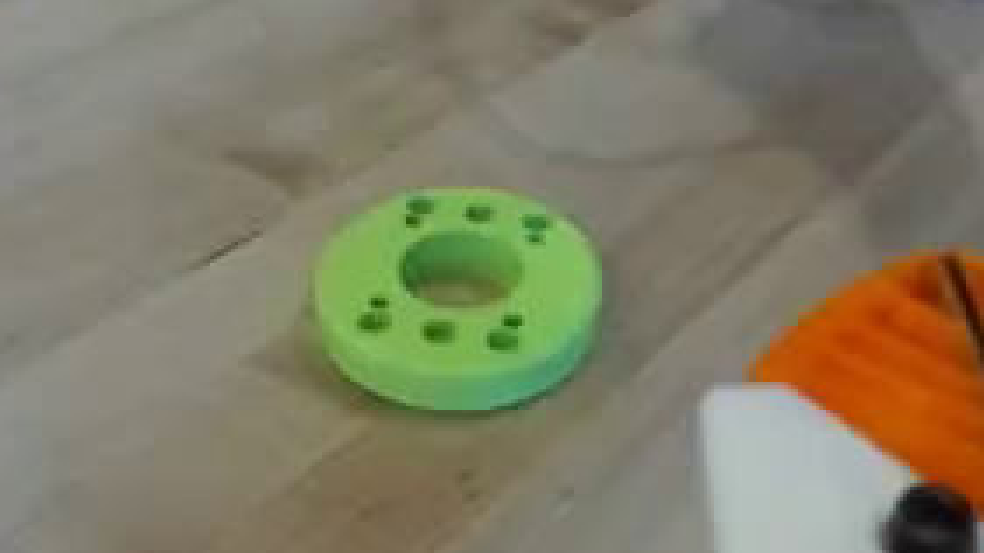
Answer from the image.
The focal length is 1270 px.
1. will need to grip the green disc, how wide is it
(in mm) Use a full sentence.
Side to side, the width of the green disc is about 85 millimetres.
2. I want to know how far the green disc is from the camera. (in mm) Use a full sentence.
The distance from the camera to the green disc is 416 millimetres.
